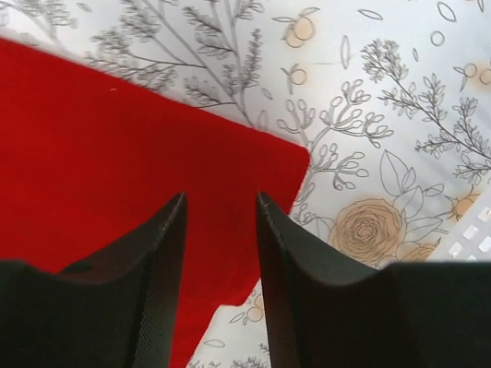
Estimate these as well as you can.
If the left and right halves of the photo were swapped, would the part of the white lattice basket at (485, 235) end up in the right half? no
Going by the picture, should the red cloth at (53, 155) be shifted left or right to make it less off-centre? right
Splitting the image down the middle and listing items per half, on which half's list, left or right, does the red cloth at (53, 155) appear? left
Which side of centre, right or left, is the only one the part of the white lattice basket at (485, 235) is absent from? left
